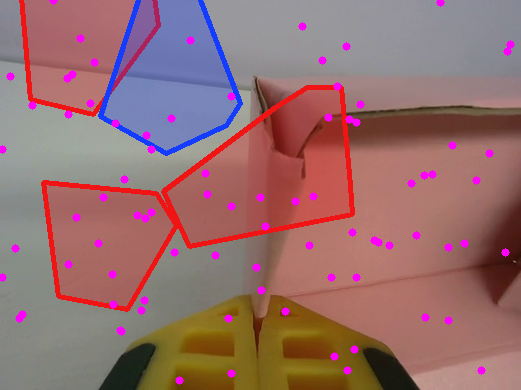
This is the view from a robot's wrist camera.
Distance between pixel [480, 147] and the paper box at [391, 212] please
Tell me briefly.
About 0.036 meters, straight-line.
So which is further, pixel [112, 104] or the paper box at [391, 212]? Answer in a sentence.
I'd go with pixel [112, 104].
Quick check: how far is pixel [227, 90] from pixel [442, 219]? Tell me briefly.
Somewhere around 0.430 meters.
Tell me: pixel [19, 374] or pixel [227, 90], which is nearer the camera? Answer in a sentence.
Pixel [19, 374] is closer to the camera.
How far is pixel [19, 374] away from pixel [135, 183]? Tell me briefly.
0.181 meters
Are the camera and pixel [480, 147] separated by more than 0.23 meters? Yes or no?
no
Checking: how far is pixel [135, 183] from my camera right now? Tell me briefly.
0.328 meters.
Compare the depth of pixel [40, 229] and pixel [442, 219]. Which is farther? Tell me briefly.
Looks like pixel [40, 229].
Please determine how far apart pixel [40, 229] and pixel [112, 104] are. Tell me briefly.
Roughly 0.200 meters in a straight line.
